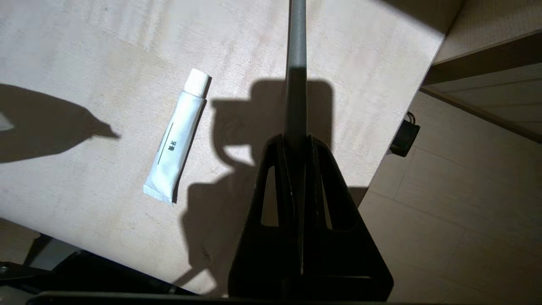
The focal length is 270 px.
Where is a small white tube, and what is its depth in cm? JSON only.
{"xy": [177, 140], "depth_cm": 13.9}
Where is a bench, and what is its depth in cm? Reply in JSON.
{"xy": [84, 42], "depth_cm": 14.1}
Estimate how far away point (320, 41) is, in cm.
14.8
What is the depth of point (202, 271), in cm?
16.1
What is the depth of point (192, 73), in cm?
14.0
